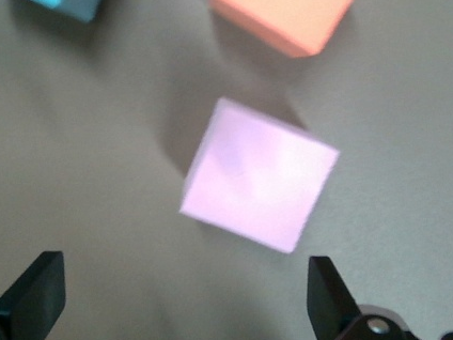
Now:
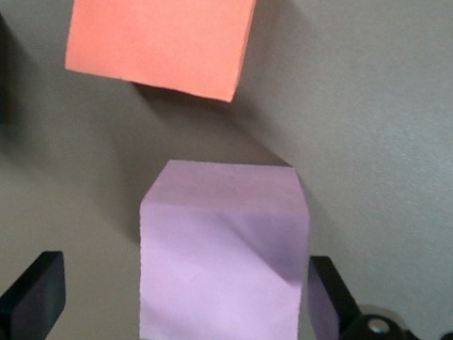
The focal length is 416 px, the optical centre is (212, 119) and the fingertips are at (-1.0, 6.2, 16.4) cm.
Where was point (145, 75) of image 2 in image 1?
[266, 13]
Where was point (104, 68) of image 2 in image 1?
out of view
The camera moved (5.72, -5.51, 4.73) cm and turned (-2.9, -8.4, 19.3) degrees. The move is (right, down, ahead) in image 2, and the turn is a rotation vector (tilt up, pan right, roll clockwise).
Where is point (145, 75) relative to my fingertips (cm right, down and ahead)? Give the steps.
In image 1: (266, 13)
Lens distortion: small
Corrected for the turn = (266, 13) rotated by (2.9, 8.4, -19.3) degrees = (286, -35)
Disparity in x = 286 - 145 = 141 px
Pixels from centre = 286 - 212 = 74 px
Depth = (focal length * move right - pixels from centre * move ahead) / disparity = (416 * 5.72 - 74 * 4.73) / 141 = (2379.52 - 350.02) / 141 = 2029.5 / 141 = 14.4 cm
Right of the camera = (x - centre x) * depth / focal length = (145 - 212) * 14.4 / 416 = -2.3 cm
Down from the camera = (y - centre y) * depth / focal length = (75 - 119) * 14.4 / 416 = -1.5 cm
From the fingertips = (right, down, depth) - fingertips = (-2.3, -1.5, 14.4) - (-1.0, 6.2, 16.4) = (-1.3, -7.7, -2.0) cm
Would the fingertips close on that exact spot? no
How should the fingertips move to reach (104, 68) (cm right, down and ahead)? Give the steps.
In image 1: out of view, so can't triangulate
Estimated depth ≈ 14.7 cm
Right of the camera = (x - centre x) * depth / focal length = (104 - 212) * 14.7 / 416 = -3.8 cm
Down from the camera = (y - centre y) * depth / focal length = (68 - 119) * 14.7 / 416 = -1.8 cm
From the fingertips = (right, down, depth) - fingertips = (-3.8, -1.8, 14.7) - (-1.0, 6.2, 16.4) = (-2.8, -8.0, -1.7) cm
Would the fingertips close on that exact spot? no
